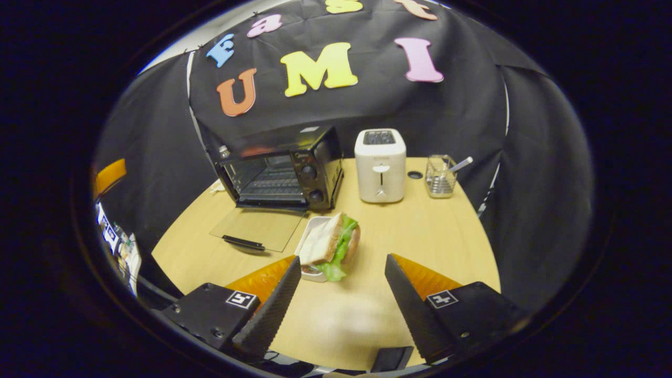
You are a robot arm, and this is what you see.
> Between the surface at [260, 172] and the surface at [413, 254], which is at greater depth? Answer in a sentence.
Out of the surface at [260, 172] and the surface at [413, 254], the one further from the camera is the surface at [260, 172].
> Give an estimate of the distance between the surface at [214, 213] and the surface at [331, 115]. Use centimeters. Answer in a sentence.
distance from the surface at [214, 213] to the surface at [331, 115] is roughly 67.1 centimetres
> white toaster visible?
Yes.
